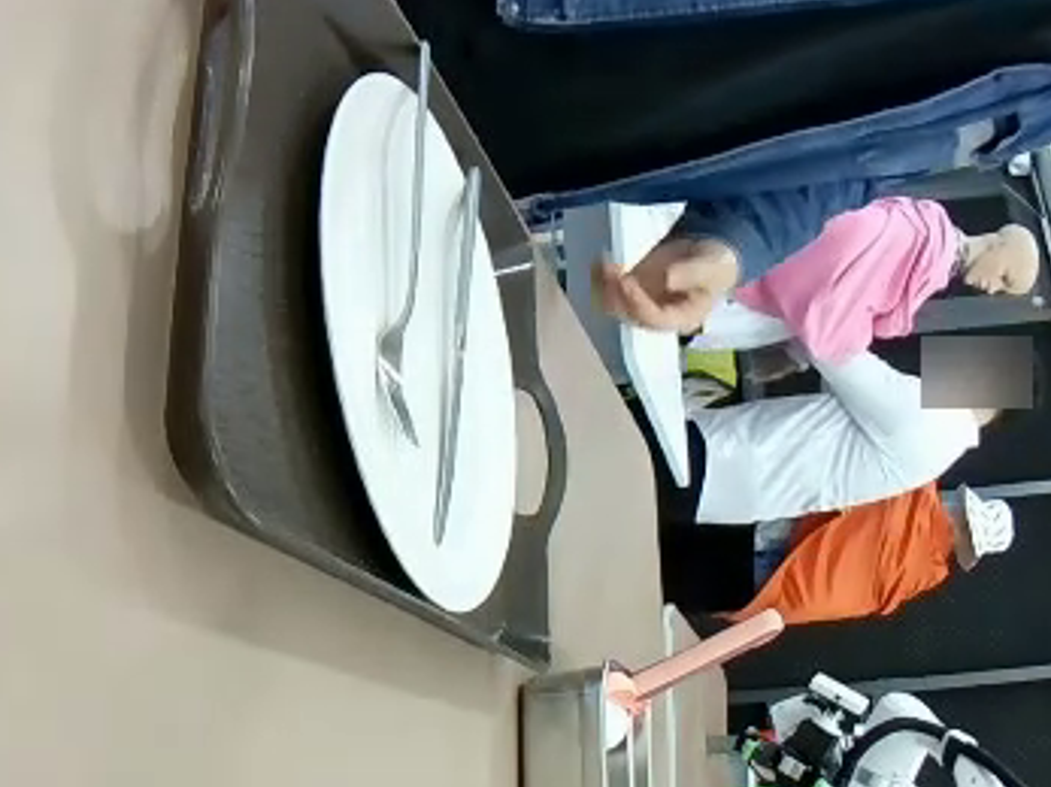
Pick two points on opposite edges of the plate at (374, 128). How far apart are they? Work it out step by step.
Real size ≈ 24.7 cm
Edges: (376, 74), (459, 609)
Size in the image = √((459 − 376)² + (609 − 74)²) = 541 px
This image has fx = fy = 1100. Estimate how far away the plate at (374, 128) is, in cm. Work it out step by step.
Distance from the camera = focal length × real size ÷ size in the image = 1100 × 24.7 ÷ 541 = 50.2 cm
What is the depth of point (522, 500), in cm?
69.3
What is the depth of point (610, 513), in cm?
101.7
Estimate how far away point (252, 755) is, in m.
0.362
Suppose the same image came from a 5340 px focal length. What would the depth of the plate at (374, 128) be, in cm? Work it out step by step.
Distance from the camera = focal length × real size ÷ size in the image = 5340 × 24.7 ÷ 541 = 243.8 cm
